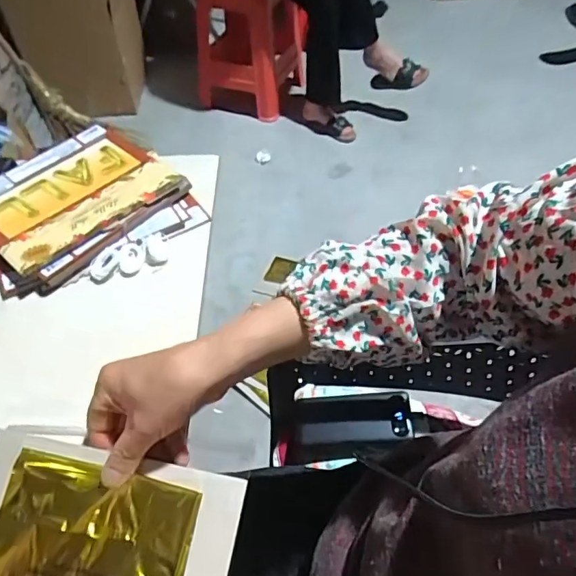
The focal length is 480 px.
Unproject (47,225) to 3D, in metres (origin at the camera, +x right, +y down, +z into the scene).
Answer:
(-0.248, -0.062, 0.492)

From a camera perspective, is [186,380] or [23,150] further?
[23,150]

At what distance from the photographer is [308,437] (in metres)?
0.651

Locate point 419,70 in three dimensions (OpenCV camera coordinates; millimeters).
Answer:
(508, -836, 2002)

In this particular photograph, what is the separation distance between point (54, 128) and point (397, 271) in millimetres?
1762

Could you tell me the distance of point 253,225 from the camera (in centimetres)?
158.3

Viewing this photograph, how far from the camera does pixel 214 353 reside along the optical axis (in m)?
0.321

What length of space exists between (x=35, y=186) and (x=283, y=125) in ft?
5.162

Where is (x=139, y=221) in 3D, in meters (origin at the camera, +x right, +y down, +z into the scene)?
(-0.157, -0.068, 0.509)

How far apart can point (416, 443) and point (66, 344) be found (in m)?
0.370

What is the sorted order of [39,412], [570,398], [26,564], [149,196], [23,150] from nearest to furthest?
[570,398], [26,564], [39,412], [149,196], [23,150]

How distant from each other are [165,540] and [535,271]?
0.965 ft

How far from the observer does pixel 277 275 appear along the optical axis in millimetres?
1505

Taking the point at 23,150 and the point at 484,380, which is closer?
the point at 484,380

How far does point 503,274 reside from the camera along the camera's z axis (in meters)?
0.327

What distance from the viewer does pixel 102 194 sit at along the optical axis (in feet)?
1.712

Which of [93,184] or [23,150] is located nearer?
[93,184]

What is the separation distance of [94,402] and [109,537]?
92mm

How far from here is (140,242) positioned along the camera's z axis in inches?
19.55

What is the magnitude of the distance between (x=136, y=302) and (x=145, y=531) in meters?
0.221

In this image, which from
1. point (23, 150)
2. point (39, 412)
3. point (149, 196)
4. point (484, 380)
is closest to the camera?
point (39, 412)

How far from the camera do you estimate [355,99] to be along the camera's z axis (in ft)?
6.841

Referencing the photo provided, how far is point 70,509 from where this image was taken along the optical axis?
0.320m
